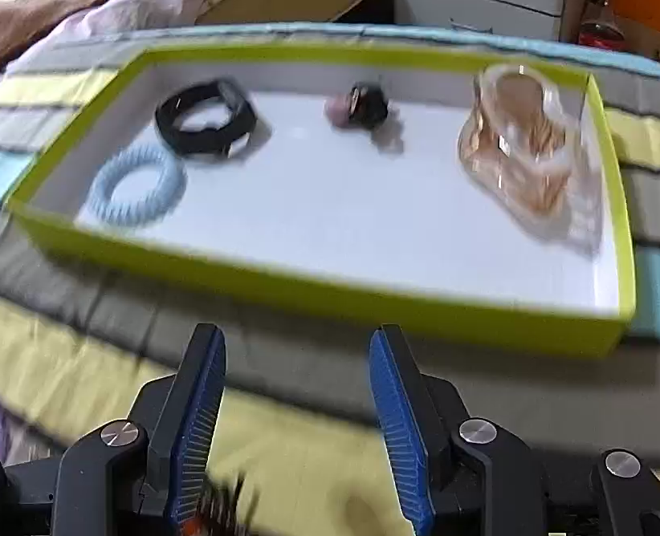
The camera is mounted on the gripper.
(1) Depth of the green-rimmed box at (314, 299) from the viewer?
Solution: Looks like 18.1 centimeters.
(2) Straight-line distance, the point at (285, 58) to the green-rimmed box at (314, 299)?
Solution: Close to 16.3 centimeters.
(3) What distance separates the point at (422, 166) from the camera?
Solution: Depth: 23.7 centimeters.
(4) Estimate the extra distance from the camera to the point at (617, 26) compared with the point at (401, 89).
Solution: Roughly 57.4 centimeters.
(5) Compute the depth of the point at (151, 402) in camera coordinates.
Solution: 8.5 centimeters.
